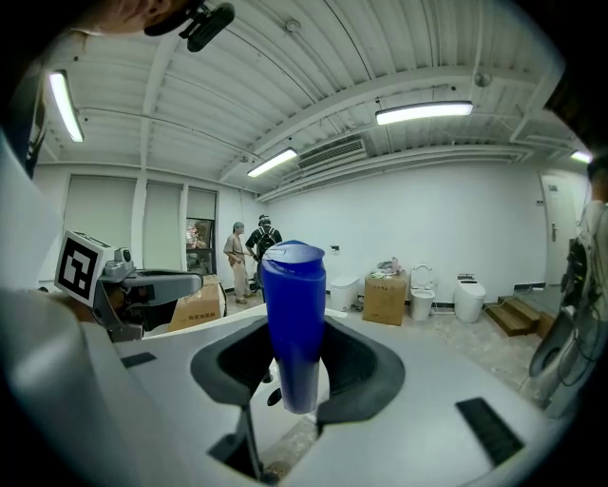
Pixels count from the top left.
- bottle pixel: (293, 323)
